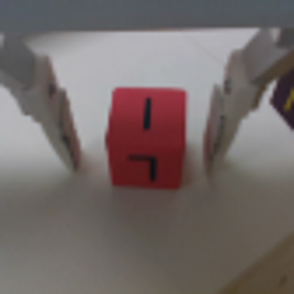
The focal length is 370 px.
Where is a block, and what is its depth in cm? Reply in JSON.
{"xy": [145, 134], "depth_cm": 16.7}
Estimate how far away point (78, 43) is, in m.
0.24
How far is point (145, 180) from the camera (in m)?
0.18
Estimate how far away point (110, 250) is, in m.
0.16
